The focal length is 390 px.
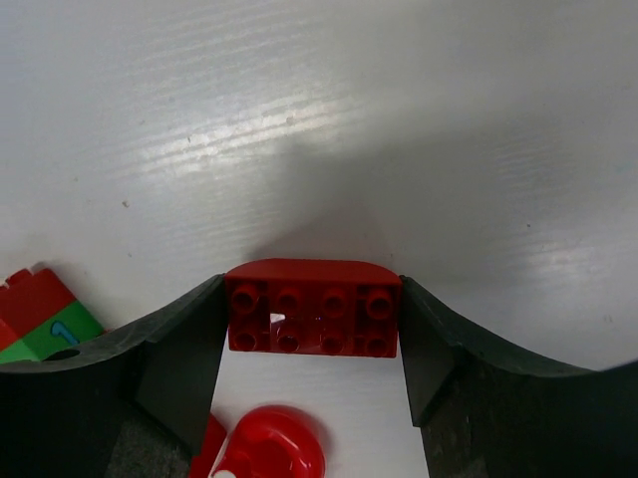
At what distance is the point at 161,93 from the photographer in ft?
0.469

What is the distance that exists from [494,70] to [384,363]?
0.122 metres

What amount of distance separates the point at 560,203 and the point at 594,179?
0.013 meters

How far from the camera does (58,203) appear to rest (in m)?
0.163

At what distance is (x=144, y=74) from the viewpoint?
0.141 m

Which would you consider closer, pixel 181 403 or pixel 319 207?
pixel 181 403

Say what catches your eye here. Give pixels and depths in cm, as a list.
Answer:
- red-green brick [40,319]: 15.9 cm
- red brick [311,319]: 13.8 cm

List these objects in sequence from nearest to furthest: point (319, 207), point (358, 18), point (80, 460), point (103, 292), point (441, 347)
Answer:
1. point (80, 460)
2. point (441, 347)
3. point (358, 18)
4. point (319, 207)
5. point (103, 292)

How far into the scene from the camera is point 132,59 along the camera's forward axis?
0.140 m

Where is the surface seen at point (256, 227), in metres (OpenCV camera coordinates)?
(-0.028, -0.003, 0.156)

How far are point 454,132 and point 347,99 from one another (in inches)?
1.54

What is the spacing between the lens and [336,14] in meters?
0.128

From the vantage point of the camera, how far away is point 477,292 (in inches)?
6.08

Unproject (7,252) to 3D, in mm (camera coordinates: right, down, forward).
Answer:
(-143, 7, 173)

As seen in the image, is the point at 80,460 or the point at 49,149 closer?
the point at 80,460

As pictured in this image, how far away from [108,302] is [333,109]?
0.132m

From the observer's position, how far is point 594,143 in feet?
0.433

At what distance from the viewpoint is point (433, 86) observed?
5.19 inches
